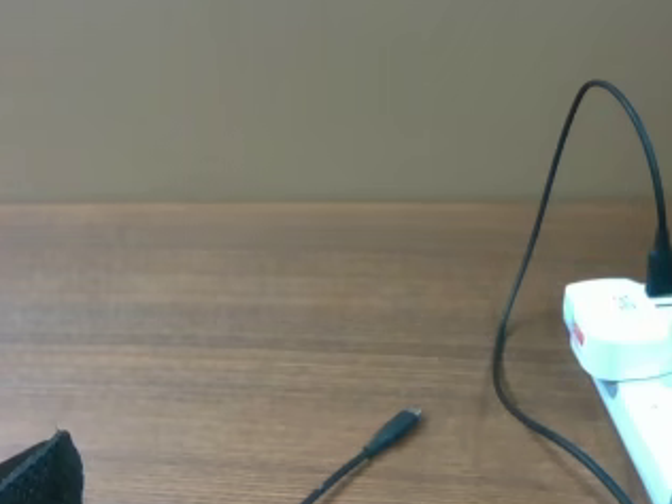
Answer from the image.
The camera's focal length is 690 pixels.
The distance from the table located at (315, 354) to the point at (658, 334) is 205 mm.
The point at (86, 343) is more remote from the camera than the point at (641, 294) by 131 mm.
Seen from the camera, the point at (273, 198) lies at a depth of 667 mm.
Of the point at (137, 145) and the table located at (315, 354), the camera is closer to the table located at (315, 354).
From the viewpoint of this photo, the point at (188, 266) is 561 mm away.
Between the point at (24, 475) and the point at (658, 334), the lens is nearest to the point at (24, 475).
